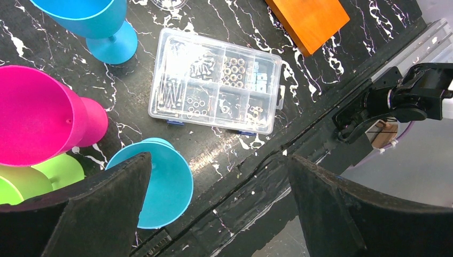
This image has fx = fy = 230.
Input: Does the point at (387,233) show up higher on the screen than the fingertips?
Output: no
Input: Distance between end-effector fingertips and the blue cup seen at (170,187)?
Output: 13.4 cm
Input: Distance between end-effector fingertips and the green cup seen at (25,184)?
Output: 18.4 cm
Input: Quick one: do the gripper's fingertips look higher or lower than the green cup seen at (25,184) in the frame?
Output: higher
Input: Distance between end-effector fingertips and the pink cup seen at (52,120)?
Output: 24.6 cm
